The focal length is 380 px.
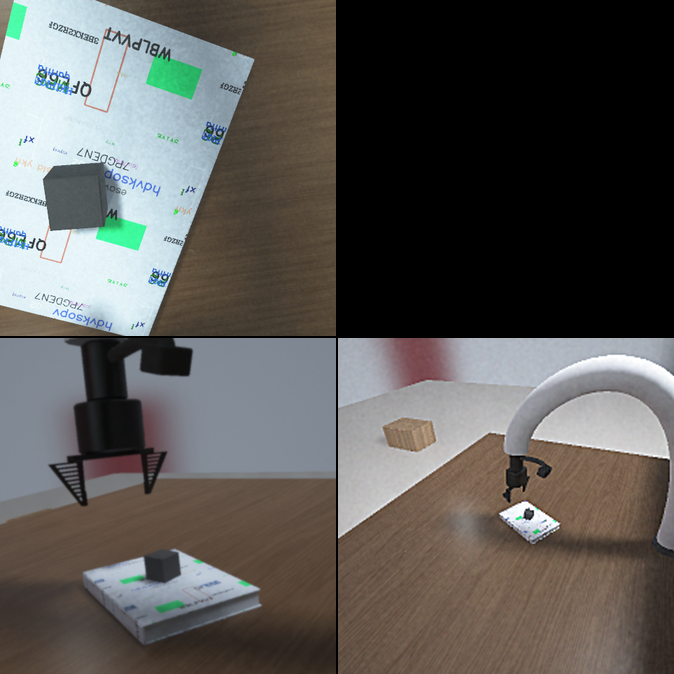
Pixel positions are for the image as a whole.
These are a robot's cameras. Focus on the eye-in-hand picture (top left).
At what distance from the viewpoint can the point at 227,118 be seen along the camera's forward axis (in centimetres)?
20.3

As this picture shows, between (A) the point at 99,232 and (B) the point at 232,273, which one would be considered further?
(B) the point at 232,273

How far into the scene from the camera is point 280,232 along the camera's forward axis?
0.242m

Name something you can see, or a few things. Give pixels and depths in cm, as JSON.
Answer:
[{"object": "book", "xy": [86, 114], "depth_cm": 19.6}, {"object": "block", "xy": [75, 196], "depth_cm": 17.9}]

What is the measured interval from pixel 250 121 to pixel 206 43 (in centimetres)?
5.5

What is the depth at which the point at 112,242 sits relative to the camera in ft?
0.707

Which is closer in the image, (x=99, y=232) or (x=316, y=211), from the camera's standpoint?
(x=99, y=232)

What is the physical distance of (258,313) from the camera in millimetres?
256

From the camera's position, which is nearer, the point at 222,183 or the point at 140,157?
the point at 140,157

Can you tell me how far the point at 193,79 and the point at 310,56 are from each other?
0.235 feet

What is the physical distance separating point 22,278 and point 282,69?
0.190 metres

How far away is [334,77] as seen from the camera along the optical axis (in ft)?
0.721

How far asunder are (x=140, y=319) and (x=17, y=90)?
0.491ft

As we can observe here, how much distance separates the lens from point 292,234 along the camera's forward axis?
0.243m

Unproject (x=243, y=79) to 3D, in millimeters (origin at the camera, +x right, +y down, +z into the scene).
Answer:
(39, -46, 198)

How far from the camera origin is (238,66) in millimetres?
196

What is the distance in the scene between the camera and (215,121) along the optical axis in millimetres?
203

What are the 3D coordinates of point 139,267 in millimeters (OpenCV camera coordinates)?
(-17, 58, 221)
